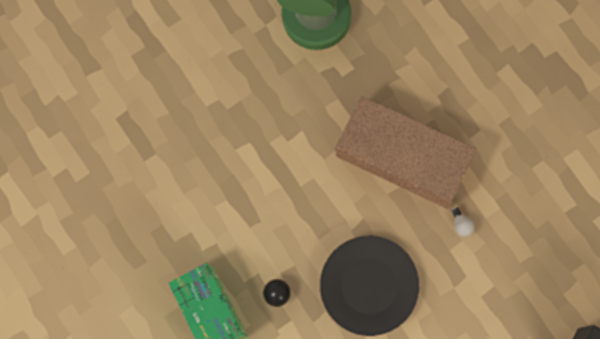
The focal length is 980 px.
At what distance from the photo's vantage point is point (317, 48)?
1.60 meters

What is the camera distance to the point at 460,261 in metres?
1.53

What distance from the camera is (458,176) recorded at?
1.49 metres

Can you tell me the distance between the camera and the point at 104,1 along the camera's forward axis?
1657 millimetres

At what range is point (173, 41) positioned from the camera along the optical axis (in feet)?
5.36

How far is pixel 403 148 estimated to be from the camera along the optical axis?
1504 mm

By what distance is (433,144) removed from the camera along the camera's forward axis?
4.930 feet

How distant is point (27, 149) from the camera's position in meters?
1.61

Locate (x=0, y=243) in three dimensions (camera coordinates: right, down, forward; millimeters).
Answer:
(-472, 117, 1582)

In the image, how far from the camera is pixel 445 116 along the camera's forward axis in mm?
1580
